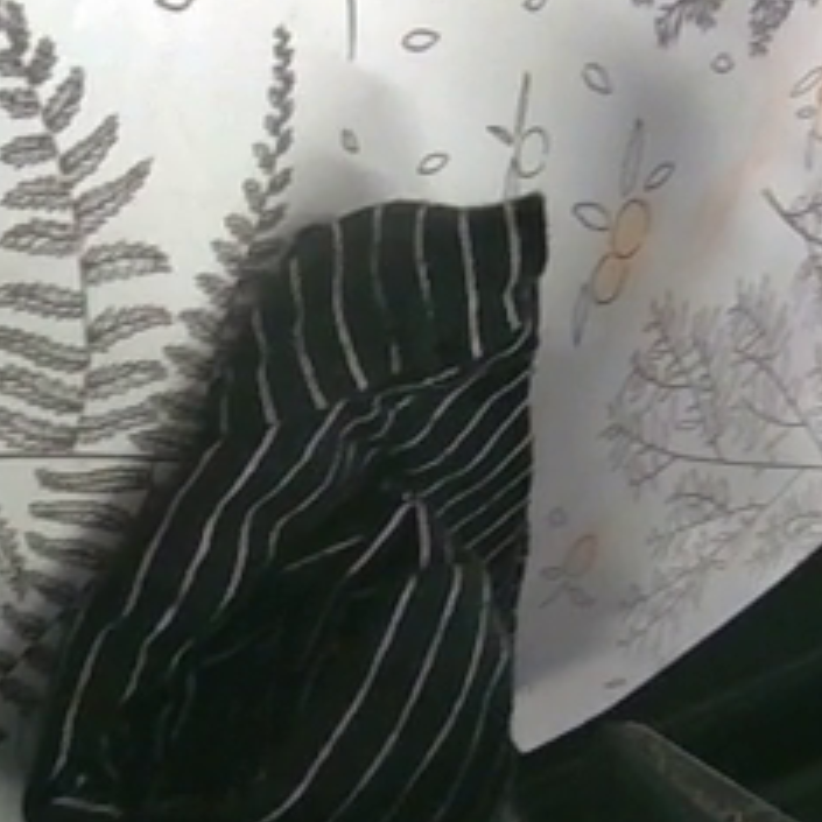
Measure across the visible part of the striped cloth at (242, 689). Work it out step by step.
True size ≈ 5.1 cm
Edges: (57, 690), (511, 688)
Apparent size = √((511 − 57)² + (690 − 688)²) = 454 px
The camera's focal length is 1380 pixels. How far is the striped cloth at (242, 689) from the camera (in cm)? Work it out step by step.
Distance = focal length × true size / apparent size = 1380 × 5.1 / 454 = 15.5 cm
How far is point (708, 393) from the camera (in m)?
0.247
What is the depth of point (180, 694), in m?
0.153
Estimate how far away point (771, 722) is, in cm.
18.3
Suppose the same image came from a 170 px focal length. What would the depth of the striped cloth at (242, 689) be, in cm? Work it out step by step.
Distance = focal length × true size / apparent size = 170 × 5.1 / 454 = 1.9 cm
